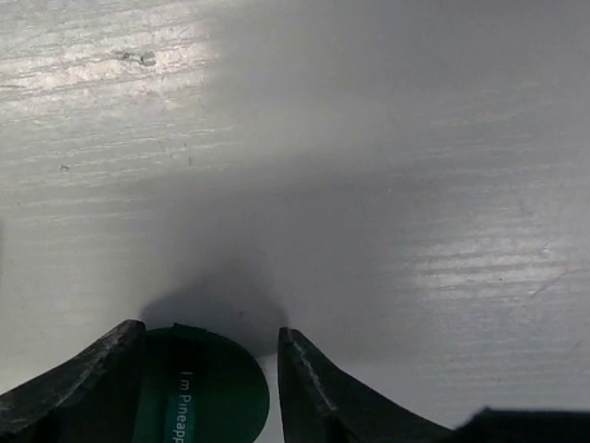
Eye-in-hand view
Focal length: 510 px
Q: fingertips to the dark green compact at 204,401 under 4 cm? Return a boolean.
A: True
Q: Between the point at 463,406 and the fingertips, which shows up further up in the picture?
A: The fingertips
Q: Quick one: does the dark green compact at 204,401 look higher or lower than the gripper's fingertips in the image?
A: Lower
